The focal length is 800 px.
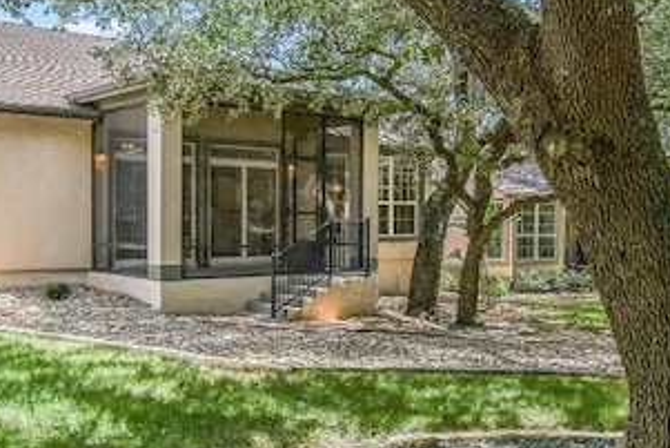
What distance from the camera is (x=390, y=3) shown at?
414 inches

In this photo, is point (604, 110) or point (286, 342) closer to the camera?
point (604, 110)

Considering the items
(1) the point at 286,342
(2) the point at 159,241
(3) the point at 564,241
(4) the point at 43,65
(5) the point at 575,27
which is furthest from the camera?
(3) the point at 564,241

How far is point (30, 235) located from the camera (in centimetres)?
1452

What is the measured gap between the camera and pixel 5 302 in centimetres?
1293

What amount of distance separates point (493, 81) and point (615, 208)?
0.77m

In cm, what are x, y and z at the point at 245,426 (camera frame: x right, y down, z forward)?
(-69, 156, 608)

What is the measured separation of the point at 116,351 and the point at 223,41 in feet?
15.6

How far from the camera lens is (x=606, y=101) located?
352 cm

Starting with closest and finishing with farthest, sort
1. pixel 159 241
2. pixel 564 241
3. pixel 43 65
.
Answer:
pixel 159 241 < pixel 43 65 < pixel 564 241

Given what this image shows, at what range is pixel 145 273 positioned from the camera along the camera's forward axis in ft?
45.1

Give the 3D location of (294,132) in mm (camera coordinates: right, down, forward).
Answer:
(-819, -1787, 15726)

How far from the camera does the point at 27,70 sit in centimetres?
1595

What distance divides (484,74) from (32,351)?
6.40 meters

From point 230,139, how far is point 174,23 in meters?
4.00

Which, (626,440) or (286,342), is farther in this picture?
(286,342)

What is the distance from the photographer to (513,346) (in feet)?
38.5

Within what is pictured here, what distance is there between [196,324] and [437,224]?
4.81m

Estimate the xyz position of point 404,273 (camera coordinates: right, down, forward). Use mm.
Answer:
(1554, 1150, 18937)

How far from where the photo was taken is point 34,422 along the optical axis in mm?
5600

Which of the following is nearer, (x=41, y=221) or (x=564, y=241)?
(x=41, y=221)

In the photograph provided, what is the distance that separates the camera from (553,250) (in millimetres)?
23825

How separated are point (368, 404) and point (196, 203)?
828cm
